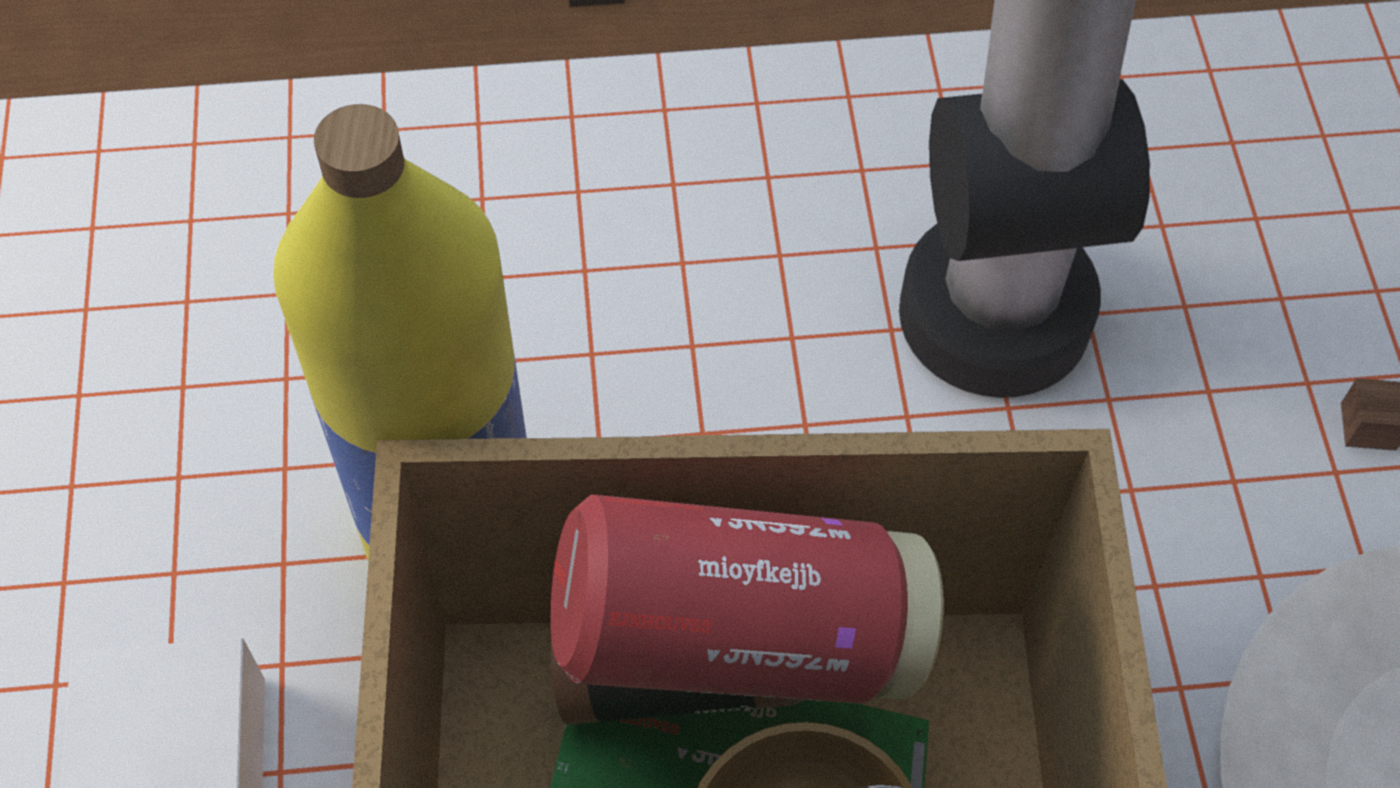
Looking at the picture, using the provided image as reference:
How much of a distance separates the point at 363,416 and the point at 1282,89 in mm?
606

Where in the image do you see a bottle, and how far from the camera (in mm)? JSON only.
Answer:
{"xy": [394, 304], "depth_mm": 675}

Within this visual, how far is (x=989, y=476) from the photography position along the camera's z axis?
2.490 feet

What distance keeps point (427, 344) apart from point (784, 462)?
0.511 ft

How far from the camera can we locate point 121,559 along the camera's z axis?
35.35 inches

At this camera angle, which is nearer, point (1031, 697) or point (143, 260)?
point (1031, 697)

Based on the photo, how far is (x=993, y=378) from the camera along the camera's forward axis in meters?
0.930

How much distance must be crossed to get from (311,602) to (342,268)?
0.890ft

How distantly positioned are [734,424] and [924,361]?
106 millimetres

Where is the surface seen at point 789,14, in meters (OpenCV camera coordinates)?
(0.102, -0.431, 2.062)

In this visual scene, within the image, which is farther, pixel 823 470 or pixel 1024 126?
pixel 1024 126

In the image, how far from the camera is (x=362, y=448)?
75.4cm

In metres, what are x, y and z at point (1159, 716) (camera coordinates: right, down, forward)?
(0.218, 0.153, 0.863)

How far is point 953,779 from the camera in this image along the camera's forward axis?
0.843 metres

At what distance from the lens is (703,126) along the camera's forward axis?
1039mm

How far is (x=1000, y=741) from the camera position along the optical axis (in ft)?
2.798

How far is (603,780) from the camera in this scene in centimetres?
79.3

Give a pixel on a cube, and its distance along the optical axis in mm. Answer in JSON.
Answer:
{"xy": [1372, 414], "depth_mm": 918}

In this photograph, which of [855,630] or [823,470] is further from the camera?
[823,470]
